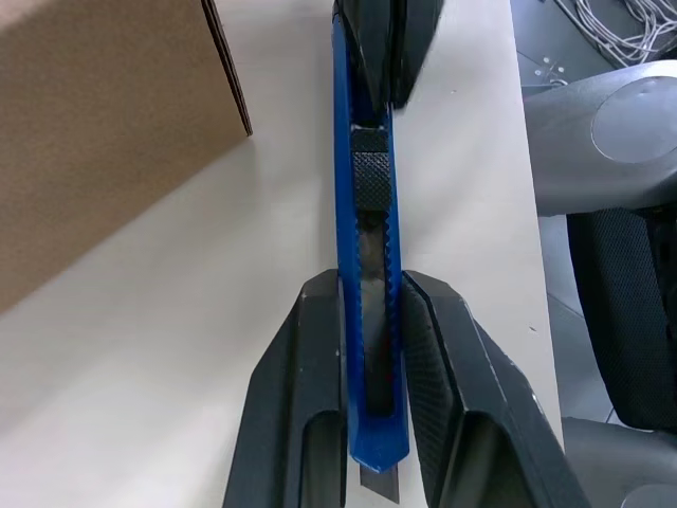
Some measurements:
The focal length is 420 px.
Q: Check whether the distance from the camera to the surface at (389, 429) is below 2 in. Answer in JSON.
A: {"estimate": false}
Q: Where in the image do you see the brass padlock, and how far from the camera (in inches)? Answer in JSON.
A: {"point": null, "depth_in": null}
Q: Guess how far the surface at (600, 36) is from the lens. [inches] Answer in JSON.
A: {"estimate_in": 39.8}
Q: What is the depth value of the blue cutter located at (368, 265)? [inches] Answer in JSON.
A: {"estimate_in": 3.9}
